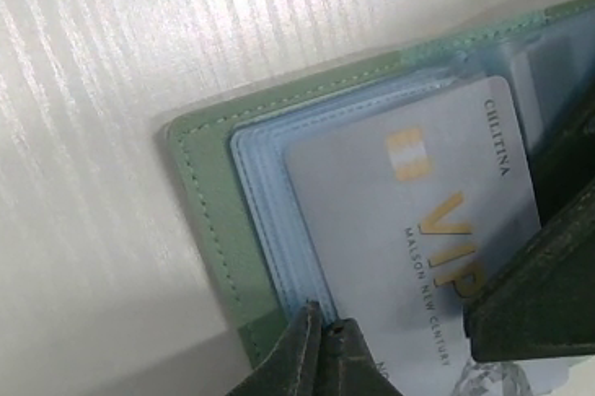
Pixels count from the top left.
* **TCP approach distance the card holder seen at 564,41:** 66 millimetres
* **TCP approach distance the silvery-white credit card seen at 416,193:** 25 millimetres
